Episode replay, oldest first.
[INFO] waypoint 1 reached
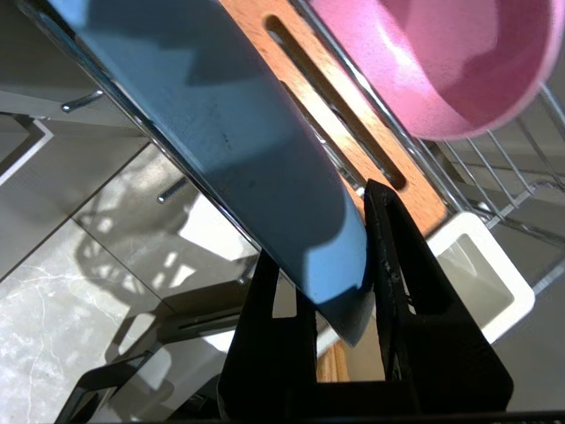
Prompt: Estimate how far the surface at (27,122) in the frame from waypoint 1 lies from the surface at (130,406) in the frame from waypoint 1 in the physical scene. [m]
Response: 0.435 m

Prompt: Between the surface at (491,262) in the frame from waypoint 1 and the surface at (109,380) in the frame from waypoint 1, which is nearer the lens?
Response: the surface at (491,262) in the frame from waypoint 1

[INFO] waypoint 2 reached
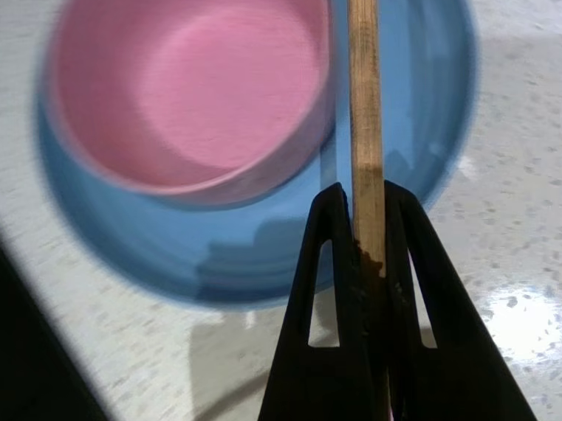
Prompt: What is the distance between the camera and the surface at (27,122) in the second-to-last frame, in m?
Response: 0.341 m

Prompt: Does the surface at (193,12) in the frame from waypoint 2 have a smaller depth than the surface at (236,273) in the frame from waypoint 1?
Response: yes

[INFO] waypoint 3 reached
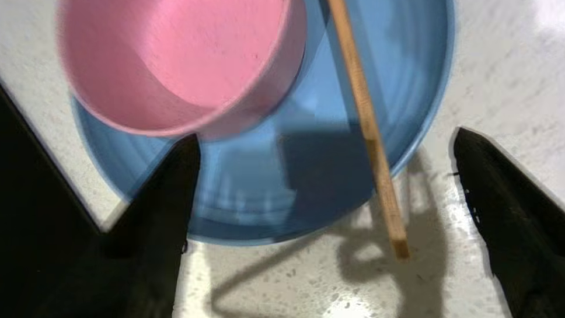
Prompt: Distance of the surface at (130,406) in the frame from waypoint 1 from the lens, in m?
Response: 0.576 m

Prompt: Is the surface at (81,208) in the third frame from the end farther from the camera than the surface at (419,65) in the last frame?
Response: yes

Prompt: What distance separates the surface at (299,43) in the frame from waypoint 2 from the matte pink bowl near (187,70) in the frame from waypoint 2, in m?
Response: 0.057 m

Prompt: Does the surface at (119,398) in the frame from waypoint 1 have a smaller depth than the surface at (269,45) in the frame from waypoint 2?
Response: no

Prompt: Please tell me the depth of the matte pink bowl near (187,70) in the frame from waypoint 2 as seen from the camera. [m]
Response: 0.239 m

